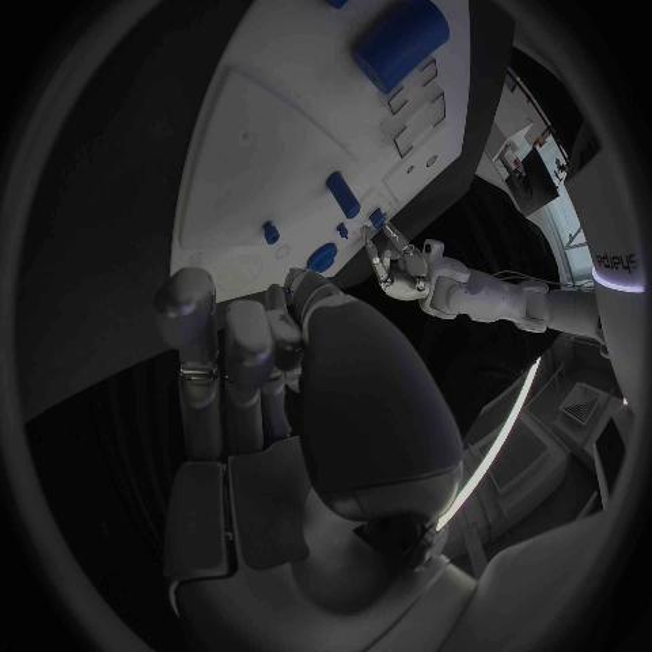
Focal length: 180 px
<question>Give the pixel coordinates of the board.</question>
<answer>(260,137)</answer>
